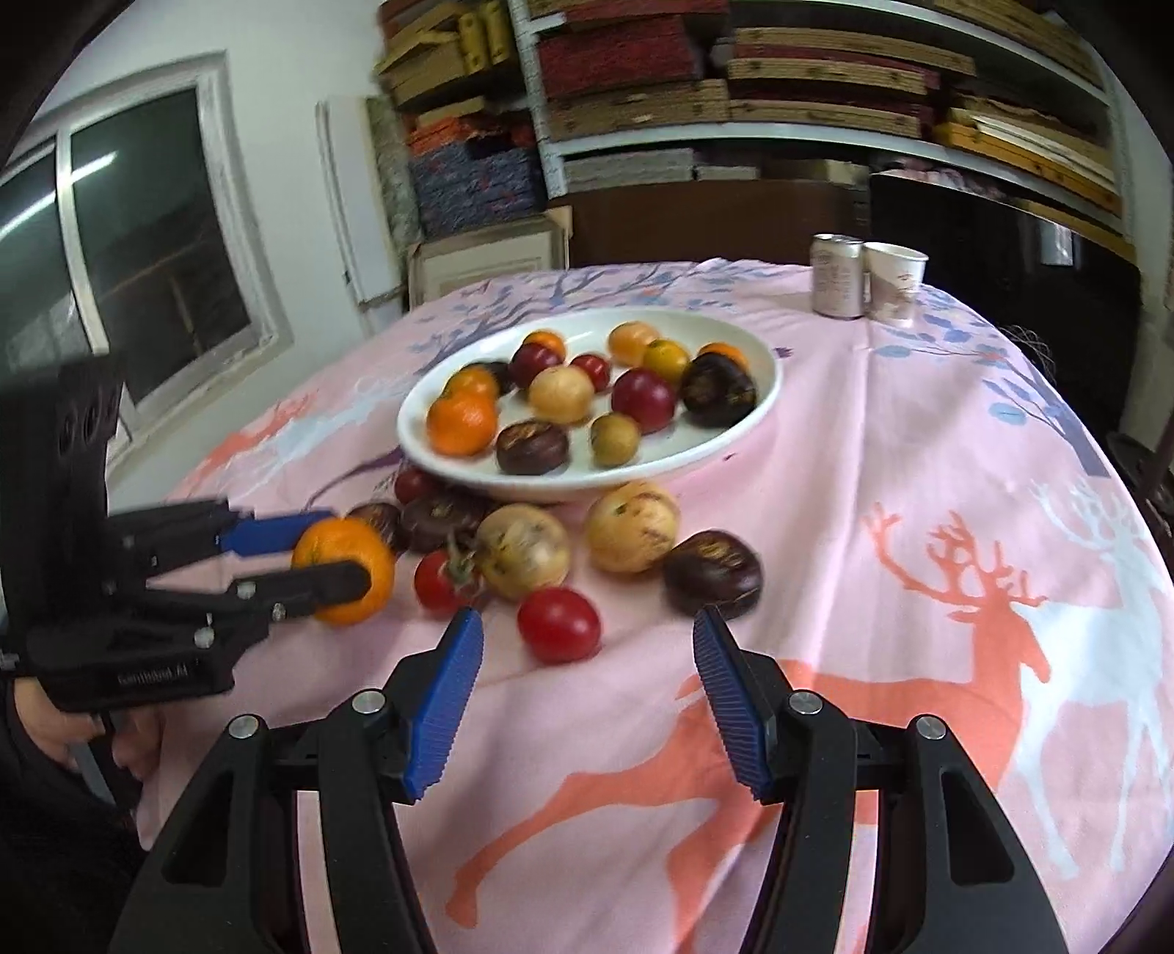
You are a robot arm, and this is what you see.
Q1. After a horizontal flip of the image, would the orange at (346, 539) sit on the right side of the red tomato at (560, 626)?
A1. Yes

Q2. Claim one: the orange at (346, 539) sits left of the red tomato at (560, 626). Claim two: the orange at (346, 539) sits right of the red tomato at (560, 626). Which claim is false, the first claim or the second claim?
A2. The second claim

